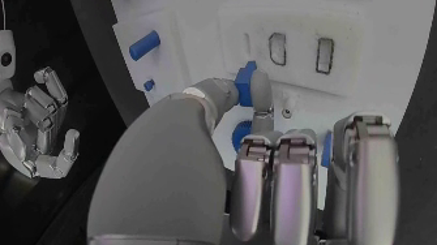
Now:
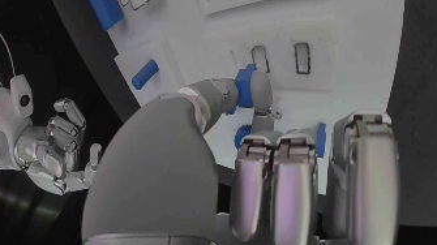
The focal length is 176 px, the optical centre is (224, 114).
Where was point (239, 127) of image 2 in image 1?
[236, 123]
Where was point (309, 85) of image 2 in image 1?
[327, 87]
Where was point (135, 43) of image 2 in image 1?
[137, 12]
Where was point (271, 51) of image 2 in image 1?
[292, 42]
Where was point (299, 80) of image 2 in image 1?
[317, 79]
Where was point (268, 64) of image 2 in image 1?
[285, 55]
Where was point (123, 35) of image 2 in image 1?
[126, 2]
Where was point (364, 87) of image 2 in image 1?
[381, 100]
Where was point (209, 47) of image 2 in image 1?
[222, 26]
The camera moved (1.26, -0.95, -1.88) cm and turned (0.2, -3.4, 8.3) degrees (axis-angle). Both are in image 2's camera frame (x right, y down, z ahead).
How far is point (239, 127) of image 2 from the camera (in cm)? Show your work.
Same point in image 1: (236, 123)
Lens distortion: small
Without the rotation = (236, 123) rotated by (-0.2, 3.4, -8.3) degrees = (248, 121)
Disparity in x = 248 - 239 = 9 px, too small to triangulate
Depth ≈ 23.4 cm
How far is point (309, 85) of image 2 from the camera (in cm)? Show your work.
Same point in image 1: (327, 87)
Lens distortion: too large to triangulate
Depth ≈ 13.9 cm
